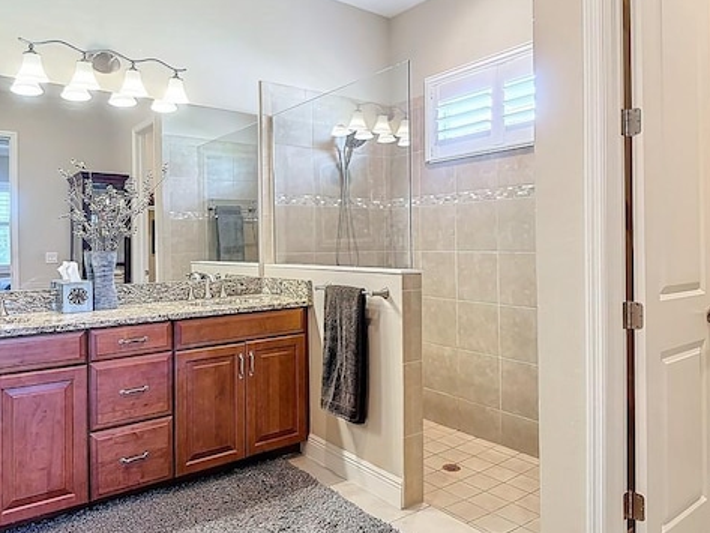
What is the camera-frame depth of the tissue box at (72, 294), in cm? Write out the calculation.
Edges: (54, 296), (93, 296)
Real span parallel to the image plane ≈ 18.7 cm
Span in pixels = 93 − 54 = 39 px
Focal length ≈ 540 px
Distance = focal length × real span / span in pixels = 540 × 18.7 / 39 = 258.9 cm
